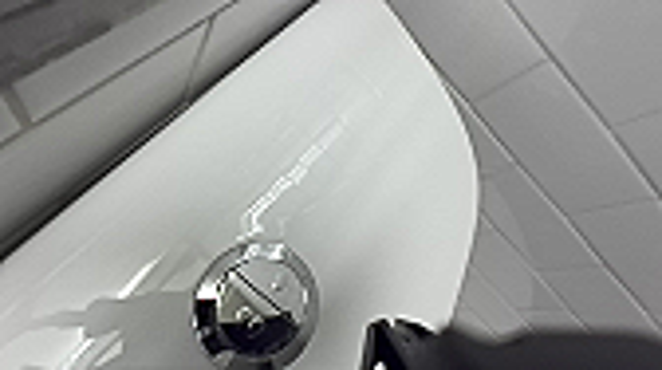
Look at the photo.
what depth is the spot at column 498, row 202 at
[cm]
Looks like 39.5 centimetres.
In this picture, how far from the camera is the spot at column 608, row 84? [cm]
Somewhere near 26.5 centimetres.
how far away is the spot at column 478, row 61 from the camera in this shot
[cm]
Close to 30.9 centimetres.
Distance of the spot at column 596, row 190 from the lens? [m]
0.324 metres or so.
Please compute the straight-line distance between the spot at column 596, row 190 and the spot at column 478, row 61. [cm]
~16.3 centimetres
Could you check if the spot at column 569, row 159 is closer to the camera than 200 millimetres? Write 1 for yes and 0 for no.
0
